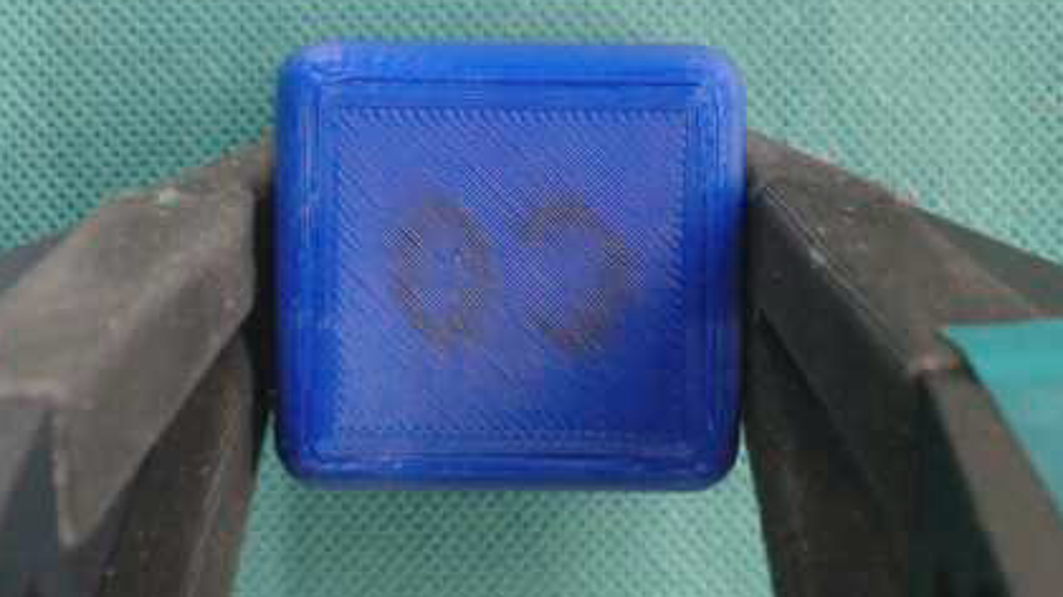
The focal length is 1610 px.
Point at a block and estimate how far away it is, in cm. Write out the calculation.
Pixel: (509, 264)
Opposite edges: (273, 263), (736, 267)
Size in the image = sqrt((736 - 273)^2 + (267 - 263)^2) = 463 px
Physical size: about 3.9 cm
Distance = focal length * physical size / size in the image = 1610 * 3.9 / 463 = 13.6 cm
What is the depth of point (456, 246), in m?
0.136
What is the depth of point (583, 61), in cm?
13.7
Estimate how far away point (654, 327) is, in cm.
13.7
